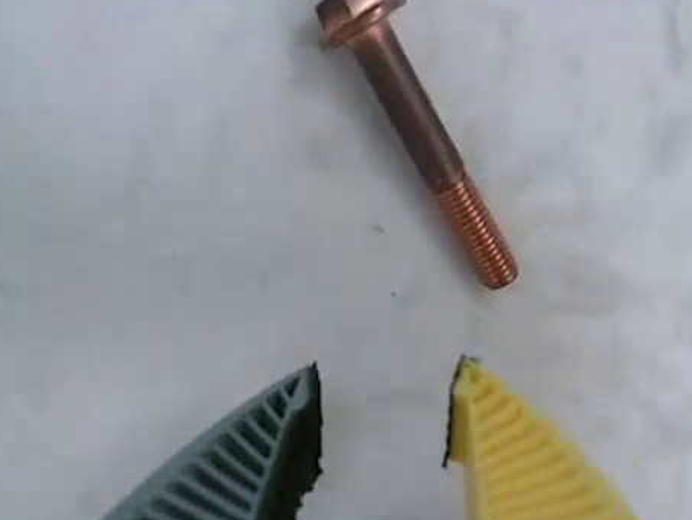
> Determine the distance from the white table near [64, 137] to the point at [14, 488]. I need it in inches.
3.5 in
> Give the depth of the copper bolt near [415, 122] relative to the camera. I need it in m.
0.152 m
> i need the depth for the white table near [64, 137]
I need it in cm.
16.3 cm
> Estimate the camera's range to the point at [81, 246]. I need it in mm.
167 mm
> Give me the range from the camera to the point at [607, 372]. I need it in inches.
6.8 in
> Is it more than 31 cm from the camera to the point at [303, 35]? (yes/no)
no
